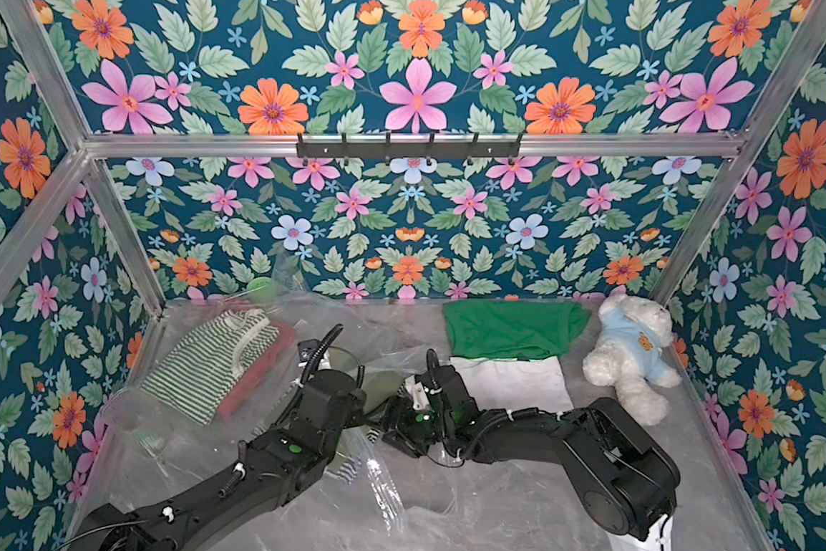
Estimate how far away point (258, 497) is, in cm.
56.5
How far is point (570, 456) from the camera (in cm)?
56.0
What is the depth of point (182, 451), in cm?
99.0
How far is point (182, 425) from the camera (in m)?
1.005
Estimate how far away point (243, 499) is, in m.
0.540
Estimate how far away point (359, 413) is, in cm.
78.4
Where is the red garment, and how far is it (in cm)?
(227, 398), 101.3 cm
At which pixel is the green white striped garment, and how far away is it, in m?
(190, 376), 1.040 m
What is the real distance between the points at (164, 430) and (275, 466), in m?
0.495
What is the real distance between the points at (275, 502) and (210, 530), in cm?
10.2
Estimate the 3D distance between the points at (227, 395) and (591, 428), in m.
0.666
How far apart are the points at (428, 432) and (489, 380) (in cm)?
24.7
